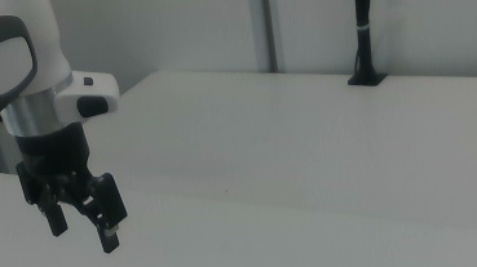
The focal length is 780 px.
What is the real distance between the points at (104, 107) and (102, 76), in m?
0.046
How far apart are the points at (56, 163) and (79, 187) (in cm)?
4.2
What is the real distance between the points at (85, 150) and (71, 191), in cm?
5.1
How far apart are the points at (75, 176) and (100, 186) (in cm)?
3.5
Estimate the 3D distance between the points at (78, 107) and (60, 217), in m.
0.193
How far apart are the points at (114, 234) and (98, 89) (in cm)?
17.8
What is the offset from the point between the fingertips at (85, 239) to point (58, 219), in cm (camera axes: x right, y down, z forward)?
-3.7, -2.4, 1.6
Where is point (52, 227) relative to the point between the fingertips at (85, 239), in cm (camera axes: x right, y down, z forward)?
-4.4, -1.5, 1.2
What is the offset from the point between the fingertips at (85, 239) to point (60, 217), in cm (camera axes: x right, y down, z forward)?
-3.5, -2.8, 1.7
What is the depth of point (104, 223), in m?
0.912
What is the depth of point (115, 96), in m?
0.849
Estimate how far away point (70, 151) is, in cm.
87.3
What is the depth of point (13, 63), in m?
0.752
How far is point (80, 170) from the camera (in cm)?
89.0
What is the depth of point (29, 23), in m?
0.782
